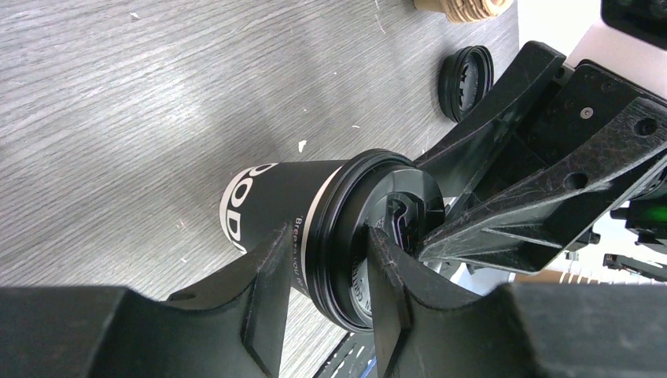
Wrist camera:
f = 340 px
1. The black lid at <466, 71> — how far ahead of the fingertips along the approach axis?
Roughly 0.284 m ahead of the tips.
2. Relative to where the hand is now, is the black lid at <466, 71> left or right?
Right for the black lid at <466, 71>.
